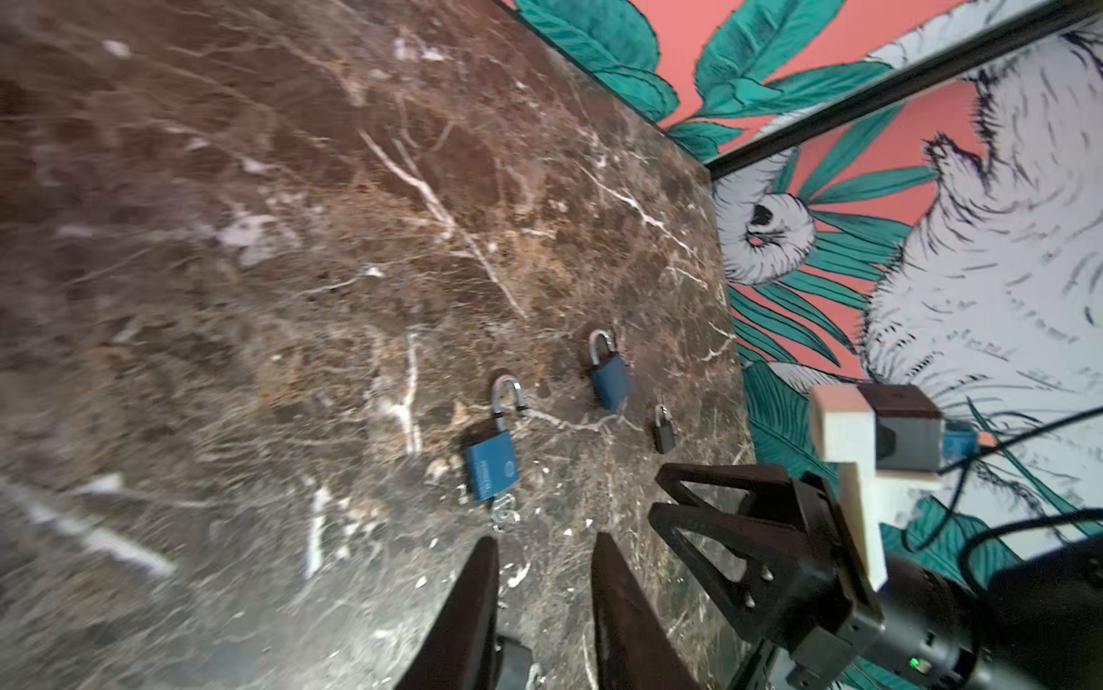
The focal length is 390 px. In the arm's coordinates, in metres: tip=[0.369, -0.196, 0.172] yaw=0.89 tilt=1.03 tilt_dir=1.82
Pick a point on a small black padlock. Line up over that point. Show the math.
Small black padlock: at (664, 427)
Going straight down, the gripper lands at: (321, 504)
Error right in the picture ~ 0.349 m
Error up in the picture ~ 0.050 m
Picture right, in the arm's axes = (cos(yaw), sin(yaw)) = (cos(0.89), sin(0.89)) = (0.629, 0.777)
Picture up, in the arm's axes = (-sin(yaw), cos(yaw)) = (-0.777, 0.629)
Move = error right * picture right + error up * picture up = 0.349 * (0.629, 0.777) + 0.050 * (-0.777, 0.629) = (0.181, 0.303) m
New position = tip + move = (0.369, -0.196) + (0.181, 0.303) = (0.550, 0.107) m
Distance to move = sqrt(0.181**2 + 0.303**2) = 0.353 m
Lined up to begin with (within 0.02 m)? 0.353 >= 0.02, so no
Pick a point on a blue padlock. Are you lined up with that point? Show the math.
Blue padlock: at (492, 458)
Going straight down, the gripper lands at: (321, 504)
Error right in the picture ~ 0.100 m
Error up in the picture ~ 0.020 m
Picture right, in the arm's axes = (cos(yaw), sin(yaw)) = (cos(0.89), sin(0.89)) = (0.629, 0.777)
Picture up, in the arm's axes = (-sin(yaw), cos(yaw)) = (-0.777, 0.629)
Move = error right * picture right + error up * picture up = 0.100 * (0.629, 0.777) + 0.020 * (-0.777, 0.629) = (0.047, 0.090) m
New position = tip + move = (0.369, -0.196) + (0.047, 0.090) = (0.416, -0.106) m
Distance to move = sqrt(0.047**2 + 0.090**2) = 0.102 m
Lined up (within 0.02 m)? 0.102 >= 0.02, so no
